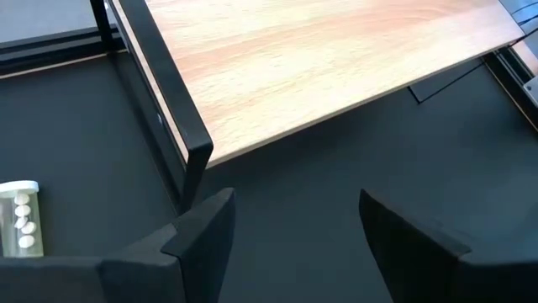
**Question:** So is the white cap at pixel (x=13, y=188) left of the fingers, or right of them?
A. left
B. right
**Answer:** A.

**Question:** How much approach distance remains between the fingertips and the white cap at pixel (x=13, y=188)?
A. 0.09 metres
B. 0.18 metres
**Answer:** A.

